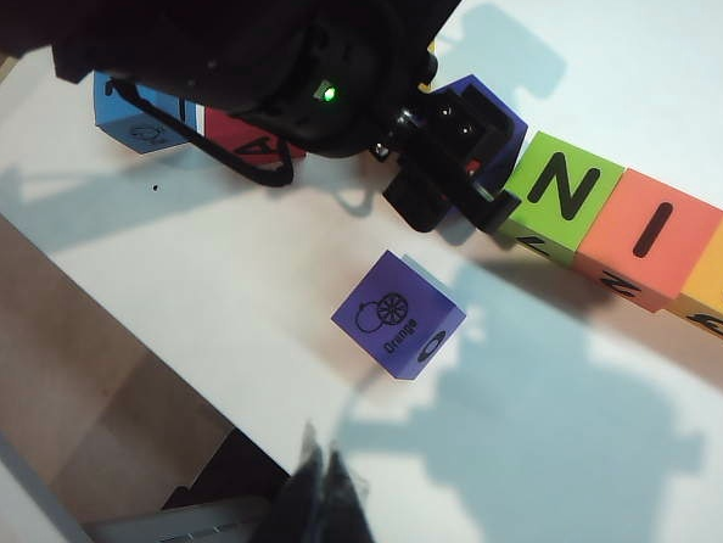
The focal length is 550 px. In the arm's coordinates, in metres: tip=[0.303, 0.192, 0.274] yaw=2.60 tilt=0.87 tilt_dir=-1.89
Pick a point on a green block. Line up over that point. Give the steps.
Green block: pixel (561, 183)
Spot straight below the gripper: (472, 429)
Gap right in the picture ≈ 0.057 m
Gap up in the picture ≈ 0.130 m
Picture right, in the arm's axes = (cos(yaw), sin(yaw)) = (cos(2.60), sin(2.60)) = (-0.857, 0.516)
Picture up, in the arm's axes = (-sin(yaw), cos(yaw)) = (-0.516, -0.857)
Move = gap right · picture right + gap up · picture up = 0.057 · (-0.857, 0.516) + 0.130 · (-0.516, -0.857) = (-0.116, -0.082) m
New position = tip + move = (0.303, 0.192) + (-0.116, -0.082) = (0.187, 0.110) m
Length of the move = √((-0.116)² + (-0.082)²) = 0.142 m
Lined up before moving (within 0.02 m)? 0.142 ≥ 0.02, so no
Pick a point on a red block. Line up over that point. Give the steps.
Red block: pixel (253, 144)
Spot straight below the gripper: (472, 429)
Gap right in the picture ≈ -0.139 m
Gap up in the picture ≈ 0.183 m
Picture right, in the arm's axes = (cos(yaw), sin(yaw)) = (cos(2.60), sin(2.60)) = (-0.857, 0.516)
Picture up, in the arm's axes = (-sin(yaw), cos(yaw)) = (-0.516, -0.857)
Move = gap right · picture right + gap up · picture up = -0.139 · (-0.857, 0.516) + 0.183 · (-0.516, -0.857) = (0.025, -0.229) m
New position = tip + move = (0.303, 0.192) + (0.025, -0.229) = (0.328, -0.037) m
Length of the move = √(0.025² + (-0.229)²) = 0.230 m
Lined up before moving (within 0.02 m)? 0.230 ≥ 0.02, so no
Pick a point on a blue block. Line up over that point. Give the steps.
Blue block: pixel (118, 117)
Spot straight below the gripper: (472, 429)
Gap right in the picture ≈ -0.239 m
Gap up in the picture ≈ 0.207 m
Picture right, in the arm's axes = (cos(yaw), sin(yaw)) = (cos(2.60), sin(2.60)) = (-0.857, 0.516)
Picture up, in the arm's axes = (-sin(yaw), cos(yaw)) = (-0.516, -0.857)
Move = gap right · picture right + gap up · picture up = -0.239 · (-0.857, 0.516) + 0.207 · (-0.516, -0.857) = (0.098, -0.301) m
New position = tip + move = (0.303, 0.192) + (0.098, -0.301) = (0.401, -0.109) m
Length of the move = √(0.098² + (-0.301)²) = 0.317 m
Lined up before moving (within 0.02 m)? 0.317 ≥ 0.02, so no
